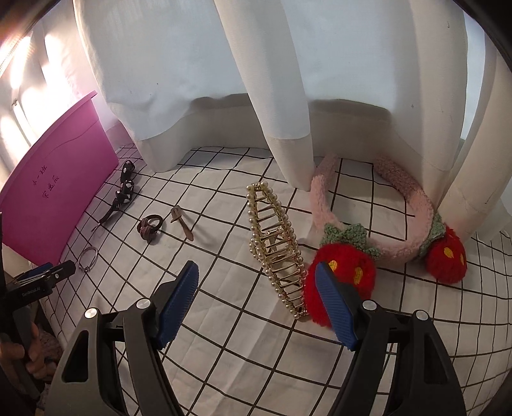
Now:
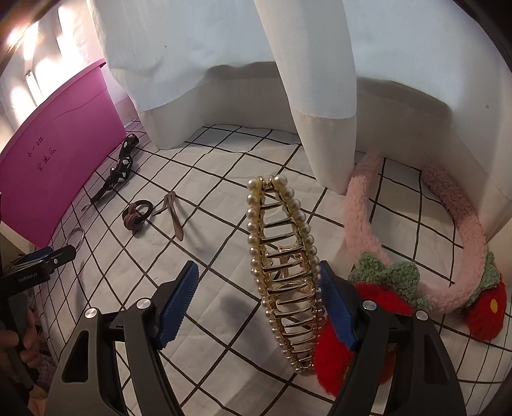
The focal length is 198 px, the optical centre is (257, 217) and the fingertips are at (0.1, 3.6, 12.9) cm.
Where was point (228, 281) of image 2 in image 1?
[234, 262]
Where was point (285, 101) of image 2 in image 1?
[257, 124]
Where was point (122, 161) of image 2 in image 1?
[126, 184]
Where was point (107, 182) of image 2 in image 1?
[114, 204]
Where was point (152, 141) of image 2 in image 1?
[148, 165]
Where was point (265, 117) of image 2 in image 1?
[243, 138]
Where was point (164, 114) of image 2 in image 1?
[160, 142]
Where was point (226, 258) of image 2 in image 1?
[230, 246]
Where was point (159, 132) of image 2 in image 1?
[156, 157]
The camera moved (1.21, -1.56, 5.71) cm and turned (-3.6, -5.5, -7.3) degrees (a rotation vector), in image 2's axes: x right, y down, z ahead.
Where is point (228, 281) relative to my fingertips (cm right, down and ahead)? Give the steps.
Same point in image 1: (234, 262)
Lens distortion: small
Corrected for the turn = (234, 262) rotated by (3.6, 5.5, 7.3) degrees = (249, 247)
Shift in y = 247 - 281 = -34 px
Pixels from centre = 247 - 217 = 30 px
Depth = (focal length · move down - pixels from centre · move ahead) / shift = (198 · (-1.56) - 30 · 5.71) / (-34) = (-308.88 - 171.3) / (-34) = -480.18 / (-34) = 14.1 cm
Right of the camera = (x - centre x) · depth / focal length = (228 - 257) · 14.1 / 198 = -2.1 cm
Down from the camera = (y - centre y) · depth / focal length = (281 - 217) · 14.1 / 198 = 4.6 cm
Offset = (right, down, depth) - fingertips = (-2.1, 4.6, 14.1) - (0.1, 3.6, 12.9) = (-2.2, 1.0, 1.2) cm
Between the fingers? maybe
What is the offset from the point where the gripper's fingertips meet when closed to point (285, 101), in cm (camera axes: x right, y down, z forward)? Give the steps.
Same point in image 1: (257, 124)
Lens distortion: too large to triangulate
Estimated depth ≈ 19.3 cm
Right of the camera ≈ 3.2 cm
Down from the camera ≈ -13.1 cm
Offset = (right, down, depth) - fingertips = (3.2, -13.1, 19.3) - (0.1, 3.6, 12.9) = (3.1, -16.7, 6.4) cm
Between the fingers? no
